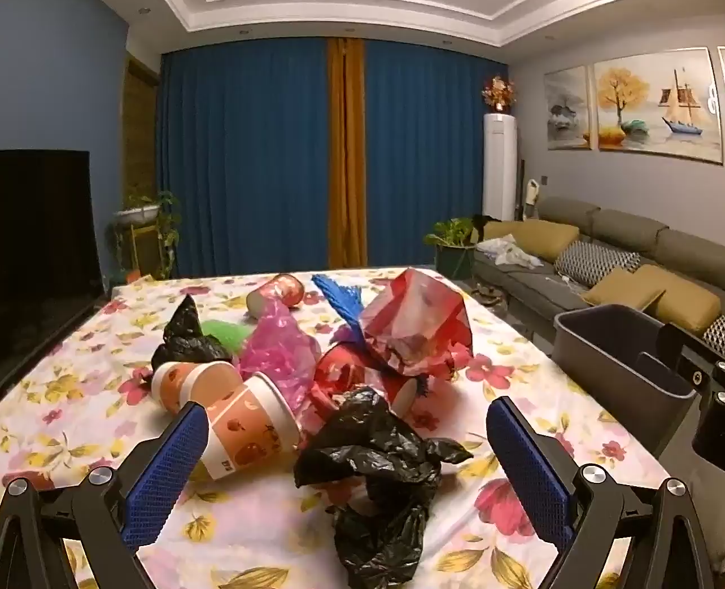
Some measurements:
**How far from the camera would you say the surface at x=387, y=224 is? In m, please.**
Approx. 3.307 m.

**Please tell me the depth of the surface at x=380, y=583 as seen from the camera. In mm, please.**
Approx. 148 mm.

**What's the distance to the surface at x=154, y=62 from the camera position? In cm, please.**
Approx. 223.2 cm.

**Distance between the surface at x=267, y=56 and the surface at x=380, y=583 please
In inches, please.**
Approx. 140.9 in.

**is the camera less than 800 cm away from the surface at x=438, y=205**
Yes.

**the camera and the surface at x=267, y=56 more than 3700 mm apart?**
No.

